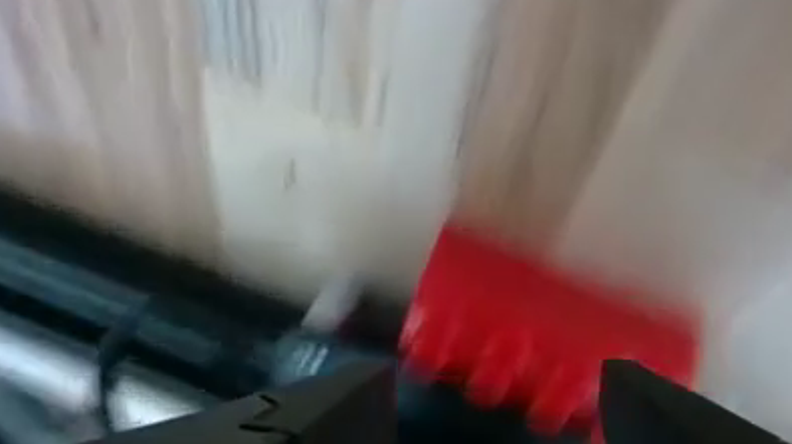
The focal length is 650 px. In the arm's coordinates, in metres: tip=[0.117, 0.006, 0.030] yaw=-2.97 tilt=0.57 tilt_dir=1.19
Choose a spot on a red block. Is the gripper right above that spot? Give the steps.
Red block: at (541, 336)
Spot straight below the gripper: (553, 216)
Offset right in the picture ≈ 0.003 m
Offset up in the picture ≈ -0.016 m
Picture right, in the arm's axes = (cos(yaw), sin(yaw)) = (cos(-2.97), sin(-2.97)) = (-0.985, -0.171)
Picture up, in the arm's axes = (-sin(yaw), cos(yaw)) = (0.171, -0.985)
Move = offset right × picture right + offset up × picture up = 0.003 × (-0.985, -0.171) + (-0.016) × (0.171, -0.985) = (-0.006, 0.015) m
Target = tip + move = (0.117, 0.006) + (-0.006, 0.015) = (0.111, 0.021) m
Length of the move = √((-0.006)² + 0.015²) = 0.016 m
Lined up (within 0.02 m)? 0.016 < 0.02, so yes
